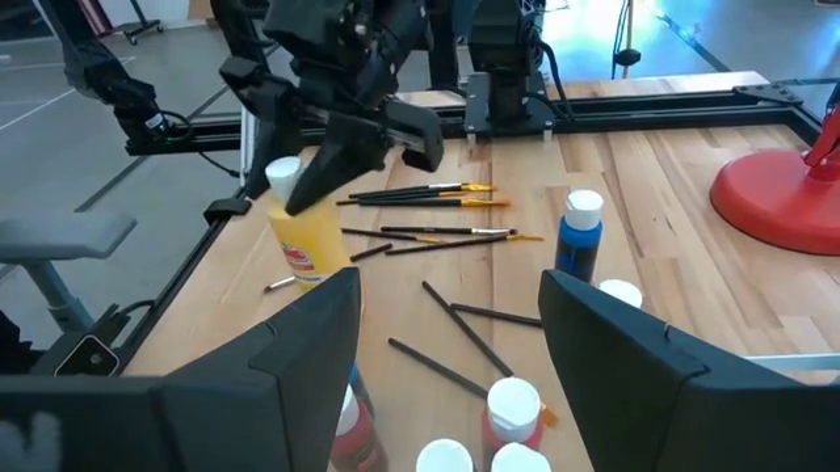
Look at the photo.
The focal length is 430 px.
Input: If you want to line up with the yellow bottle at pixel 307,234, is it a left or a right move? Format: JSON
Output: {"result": "left"}
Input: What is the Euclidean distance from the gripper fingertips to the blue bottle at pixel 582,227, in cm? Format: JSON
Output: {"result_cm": 26.0}
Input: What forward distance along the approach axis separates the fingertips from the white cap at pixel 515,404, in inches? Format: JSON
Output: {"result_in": 3.0}
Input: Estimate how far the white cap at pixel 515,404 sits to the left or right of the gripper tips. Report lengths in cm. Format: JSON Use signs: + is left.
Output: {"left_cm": -3.9}
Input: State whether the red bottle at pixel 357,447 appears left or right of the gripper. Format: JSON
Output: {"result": "left"}
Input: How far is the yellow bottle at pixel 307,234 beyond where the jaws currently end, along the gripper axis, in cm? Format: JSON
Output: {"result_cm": 19.0}
